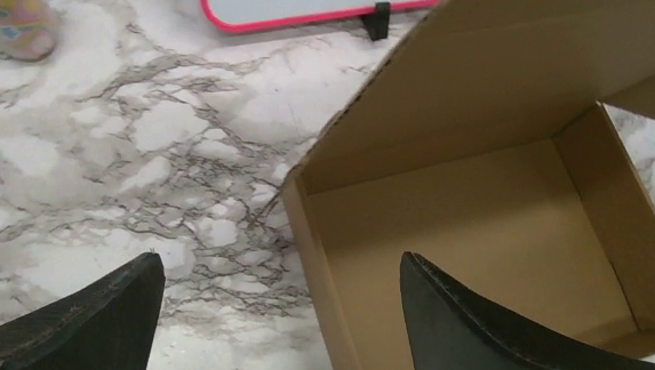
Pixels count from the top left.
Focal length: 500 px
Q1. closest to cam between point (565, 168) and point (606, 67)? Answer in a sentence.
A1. Of point (565, 168) and point (606, 67), the lower depth value goes to point (606, 67).

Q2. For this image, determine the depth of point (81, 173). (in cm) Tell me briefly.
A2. The photo places point (81, 173) at a depth of 36.2 cm.

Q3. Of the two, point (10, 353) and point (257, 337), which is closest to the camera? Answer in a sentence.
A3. Between point (10, 353) and point (257, 337), the one closer to the camera is point (10, 353).

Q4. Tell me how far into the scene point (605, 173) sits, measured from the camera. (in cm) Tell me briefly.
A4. The scene depth at point (605, 173) is 41.4 cm.

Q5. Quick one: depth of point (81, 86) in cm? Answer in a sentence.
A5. As far as I can tell, point (81, 86) is 38.6 cm from the camera.

